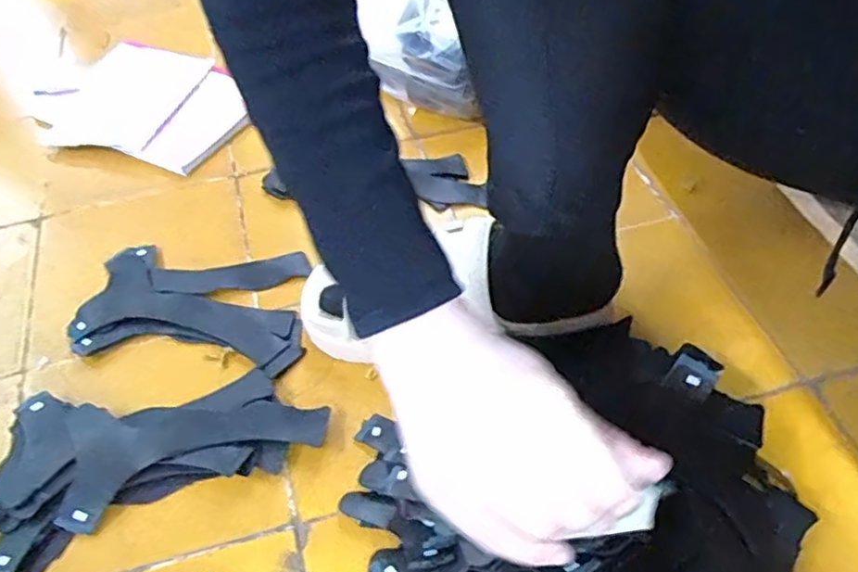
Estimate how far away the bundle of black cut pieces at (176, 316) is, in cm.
58.8
